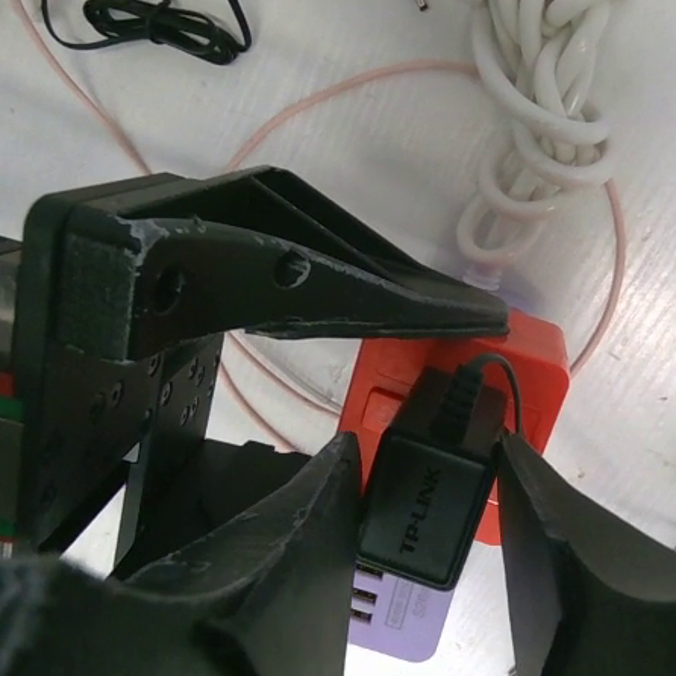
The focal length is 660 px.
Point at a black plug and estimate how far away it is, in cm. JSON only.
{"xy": [434, 460], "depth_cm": 13.1}
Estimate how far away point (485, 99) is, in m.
0.25
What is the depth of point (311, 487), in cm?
10.5
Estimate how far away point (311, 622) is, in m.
0.08
